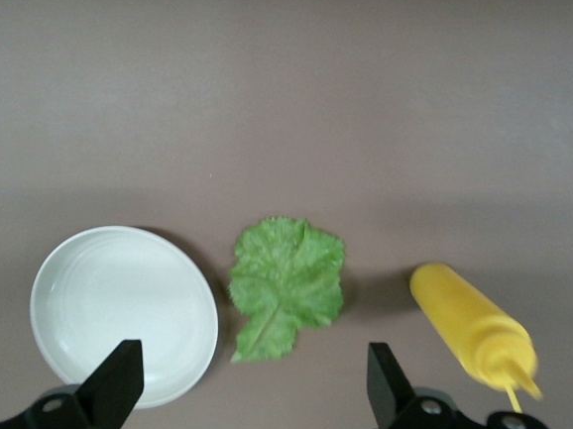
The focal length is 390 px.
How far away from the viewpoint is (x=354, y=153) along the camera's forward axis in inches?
15.04

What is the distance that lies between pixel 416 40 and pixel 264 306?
0.30m

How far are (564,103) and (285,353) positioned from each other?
1.232 ft

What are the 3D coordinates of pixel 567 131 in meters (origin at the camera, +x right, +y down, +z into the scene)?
(0.269, -0.080, 0.365)

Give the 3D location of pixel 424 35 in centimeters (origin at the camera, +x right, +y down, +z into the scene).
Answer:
(13.0, -16.9, 35.9)

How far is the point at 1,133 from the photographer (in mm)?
402

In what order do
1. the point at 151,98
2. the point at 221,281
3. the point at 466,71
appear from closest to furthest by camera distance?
the point at 466,71 → the point at 151,98 → the point at 221,281

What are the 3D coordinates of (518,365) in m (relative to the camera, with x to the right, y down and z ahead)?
(0.147, 0.095, 0.242)

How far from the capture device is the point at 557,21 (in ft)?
1.15

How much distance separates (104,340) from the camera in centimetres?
42.8

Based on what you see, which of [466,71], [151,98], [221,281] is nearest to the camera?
[466,71]

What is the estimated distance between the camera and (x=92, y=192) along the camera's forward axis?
40.6cm

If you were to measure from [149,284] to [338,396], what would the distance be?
0.24 m

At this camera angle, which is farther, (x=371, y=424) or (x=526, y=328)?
(x=371, y=424)

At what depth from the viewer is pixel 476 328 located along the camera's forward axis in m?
0.26

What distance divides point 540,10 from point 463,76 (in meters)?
0.09

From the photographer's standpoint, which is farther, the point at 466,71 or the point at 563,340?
the point at 563,340

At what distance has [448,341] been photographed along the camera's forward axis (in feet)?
0.95

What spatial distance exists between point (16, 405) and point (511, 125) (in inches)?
24.98

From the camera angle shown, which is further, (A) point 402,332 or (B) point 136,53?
(A) point 402,332

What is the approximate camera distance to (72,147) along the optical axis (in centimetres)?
39.9

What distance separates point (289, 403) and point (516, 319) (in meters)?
0.26

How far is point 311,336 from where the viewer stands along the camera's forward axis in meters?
0.42
